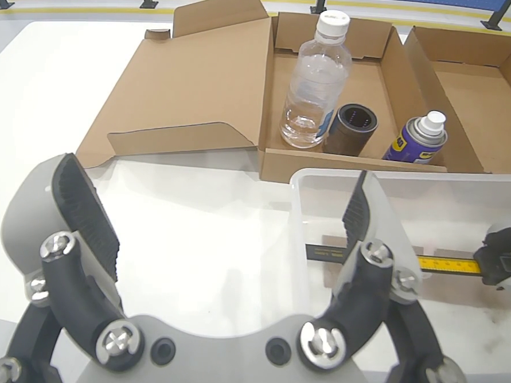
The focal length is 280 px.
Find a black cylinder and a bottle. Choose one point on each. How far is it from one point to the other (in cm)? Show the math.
Black cylinder: pixel (354, 123), depth ~ 35.9 cm
Bottle: pixel (324, 60), depth ~ 29.1 cm
Gap across the image ~ 8.8 cm
Depth gap = 35.9 - 29.1 = 6.8 cm
Distance = sqrt(gap across the image**2 + depth gap**2) = sqrt(8.8**2 + 6.8**2) = 11.1 cm
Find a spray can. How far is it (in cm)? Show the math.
Position in the image: (423, 136)
Edge pixels: (405, 161), (439, 112)
Apparent size = sqrt((439 - 405)**2 + (161 - 112)**2) = 60 px
Actual size ~ 6.3 cm
Depth = focal length * actual size / apparent size = 280 * 6.3 / 60 = 29.4 cm
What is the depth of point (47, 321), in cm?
7.9
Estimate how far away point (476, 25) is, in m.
2.092
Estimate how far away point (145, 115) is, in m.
0.418
